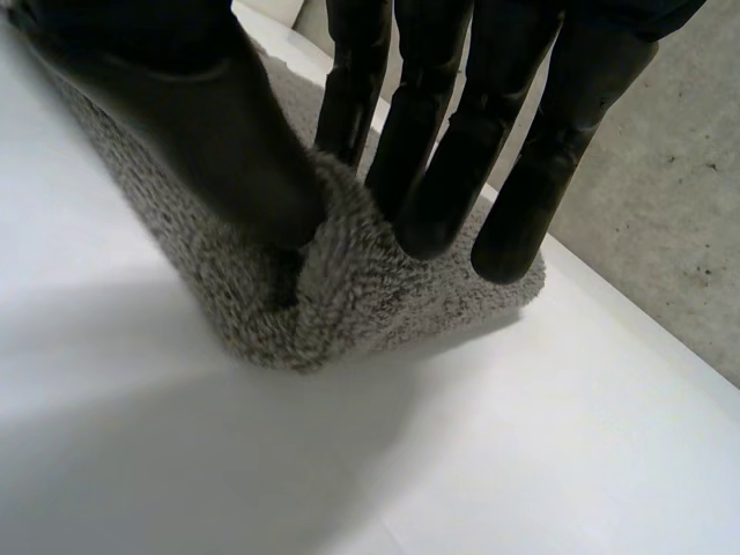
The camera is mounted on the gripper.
<question>Am I right that the spot at [682, 195] is closer to the camera than the spot at [689, 402], or not? Return a boolean.</question>
<answer>false</answer>
<question>Looking at this photo, what's the depth of the spot at [683, 248] (meters)? A rough figure will do. Leave out the unit.</question>
<answer>0.52</answer>
<question>Work out how far the spot at [597, 309] is from the camera's viewpoint. Use meters. A rough figure will do. Leave out the unit.</question>
<answer>0.45</answer>
